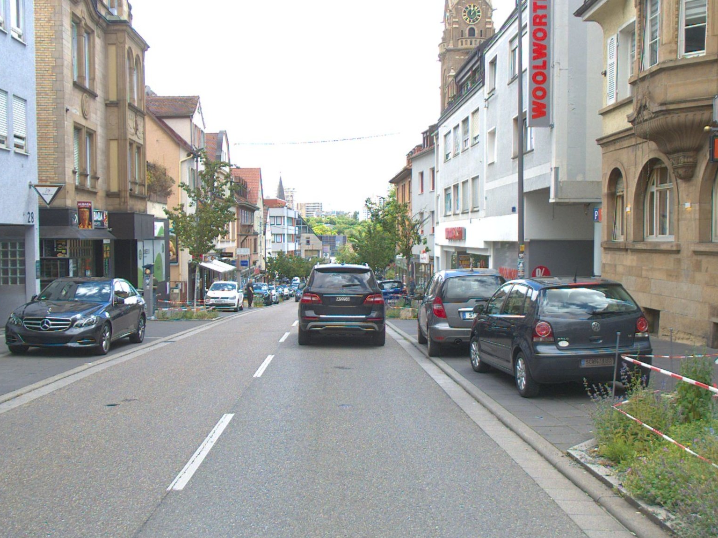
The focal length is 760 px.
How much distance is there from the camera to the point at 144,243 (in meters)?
34.2

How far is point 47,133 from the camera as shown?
81.3ft

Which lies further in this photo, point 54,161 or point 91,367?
point 54,161

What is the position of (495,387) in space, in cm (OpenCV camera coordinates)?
(187, 156, 1040)

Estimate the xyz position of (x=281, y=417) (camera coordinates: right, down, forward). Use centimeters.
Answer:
(-84, 155, 825)

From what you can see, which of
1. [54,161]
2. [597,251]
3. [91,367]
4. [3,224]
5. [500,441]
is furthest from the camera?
[54,161]

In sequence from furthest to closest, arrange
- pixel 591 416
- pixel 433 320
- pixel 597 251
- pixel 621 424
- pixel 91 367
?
pixel 597 251, pixel 433 320, pixel 91 367, pixel 591 416, pixel 621 424

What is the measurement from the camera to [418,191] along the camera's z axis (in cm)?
5542

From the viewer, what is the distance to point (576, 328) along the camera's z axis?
30.2 feet

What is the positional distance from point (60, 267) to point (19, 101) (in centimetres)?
911

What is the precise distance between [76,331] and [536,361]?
8976mm

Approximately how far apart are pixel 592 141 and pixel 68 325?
15455 millimetres

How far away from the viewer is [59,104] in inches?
975

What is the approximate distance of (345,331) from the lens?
15494mm

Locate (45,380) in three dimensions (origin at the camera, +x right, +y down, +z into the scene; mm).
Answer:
(-4706, 1594, 11260)

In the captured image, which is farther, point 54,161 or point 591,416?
point 54,161

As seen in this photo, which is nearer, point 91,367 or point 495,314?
point 495,314

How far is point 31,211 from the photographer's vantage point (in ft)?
71.4

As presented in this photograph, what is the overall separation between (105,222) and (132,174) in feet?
11.5

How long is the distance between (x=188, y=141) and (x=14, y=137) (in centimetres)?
2904

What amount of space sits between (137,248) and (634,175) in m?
22.4

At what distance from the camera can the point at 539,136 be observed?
23.9 m

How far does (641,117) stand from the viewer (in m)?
15.0
